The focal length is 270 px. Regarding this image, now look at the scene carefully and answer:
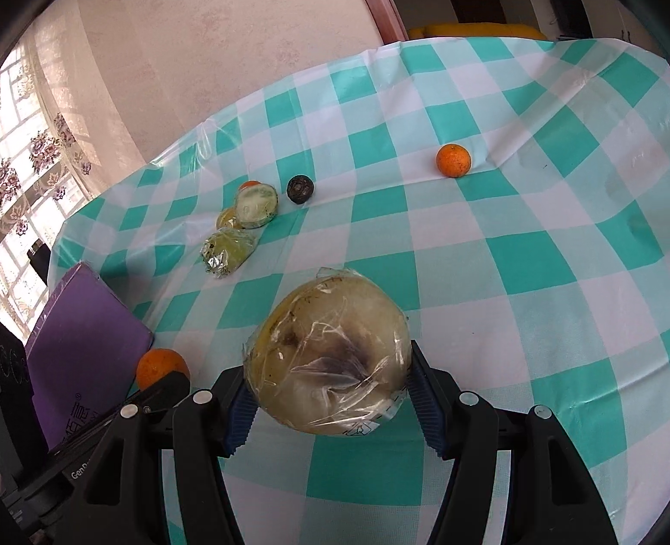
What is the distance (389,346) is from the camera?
8.3cm

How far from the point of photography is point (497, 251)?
0.541 ft

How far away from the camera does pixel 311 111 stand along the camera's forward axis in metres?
0.34

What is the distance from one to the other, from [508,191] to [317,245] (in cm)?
19.4

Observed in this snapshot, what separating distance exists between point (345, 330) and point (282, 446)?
0.09 meters

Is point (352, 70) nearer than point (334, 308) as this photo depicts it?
No

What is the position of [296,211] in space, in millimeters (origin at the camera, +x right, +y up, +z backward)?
(-47, 74, -318)

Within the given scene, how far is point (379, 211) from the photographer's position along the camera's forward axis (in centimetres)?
25.3

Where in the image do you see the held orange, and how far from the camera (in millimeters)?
(160, 367), 143 millimeters

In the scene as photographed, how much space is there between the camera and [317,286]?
0.283 ft

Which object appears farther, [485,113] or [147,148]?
[147,148]

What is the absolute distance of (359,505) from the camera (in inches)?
3.43

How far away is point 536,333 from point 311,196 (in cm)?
29.1

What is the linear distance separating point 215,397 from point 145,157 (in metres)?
0.94

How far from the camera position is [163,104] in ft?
2.27

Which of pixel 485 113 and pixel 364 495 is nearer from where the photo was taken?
pixel 364 495

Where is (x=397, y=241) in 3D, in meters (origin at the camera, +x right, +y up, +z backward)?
(0.051, 0.025, -0.211)

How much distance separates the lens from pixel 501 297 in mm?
139
